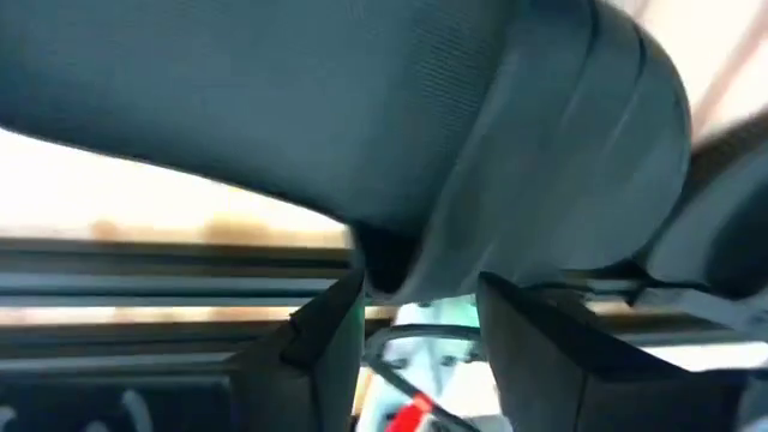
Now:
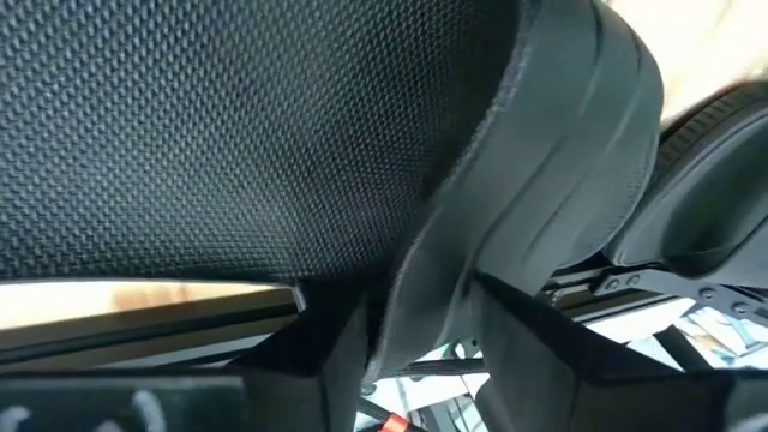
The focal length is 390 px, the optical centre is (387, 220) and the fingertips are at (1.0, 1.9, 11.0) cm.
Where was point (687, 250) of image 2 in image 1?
[736, 274]
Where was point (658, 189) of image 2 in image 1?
[692, 197]
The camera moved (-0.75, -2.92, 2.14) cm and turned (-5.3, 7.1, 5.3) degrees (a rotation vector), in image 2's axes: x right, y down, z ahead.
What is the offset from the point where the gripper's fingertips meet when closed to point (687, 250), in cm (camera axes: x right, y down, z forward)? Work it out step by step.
Match in image 1: (736, 274)
Lens distortion: small
Without the rotation = (736, 274) rotated by (5.3, -7.1, -5.3) degrees = (658, 207)
Disparity in y = 207 − 250 = -43 px
Pixels from centre = 207 − 220 = -13 px
Depth = (focal length × move down − pixels from centre × move ahead) ÷ disparity = (390 × (-2.92) − (-13) × 2.14) ÷ (-43) = (-1138.8 − (-27.82)) ÷ (-43) = -1110.98 ÷ (-43) = 25.8 cm
Right of the camera ≈ 20.1 cm
Down from the camera ≈ 2.0 cm
Offset = (right, down, depth) − fingertips = (20.1, 2.0, 25.8) − (1.0, 1.9, 11.0) = (19.1, 0.1, 14.8) cm
Between the fingers? no
